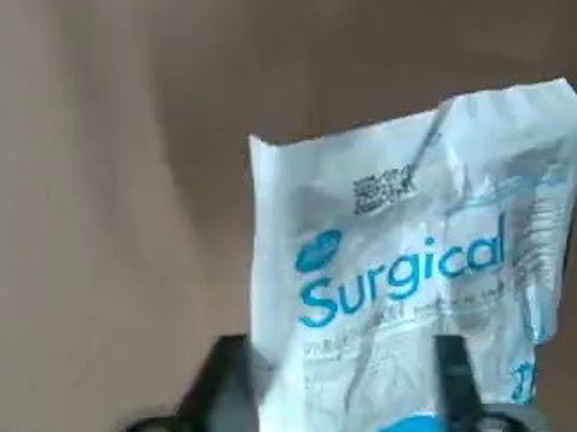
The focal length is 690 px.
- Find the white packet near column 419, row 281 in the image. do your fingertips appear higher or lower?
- In the image, the fingertips appear lower than the white packet near column 419, row 281.
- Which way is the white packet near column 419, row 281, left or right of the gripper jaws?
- Looks like right.
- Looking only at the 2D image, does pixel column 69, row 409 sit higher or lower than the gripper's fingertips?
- In the 2D image, pixel column 69, row 409 appears lower than the gripper's fingertips.
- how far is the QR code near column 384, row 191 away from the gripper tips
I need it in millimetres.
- About 51 mm straight-line.
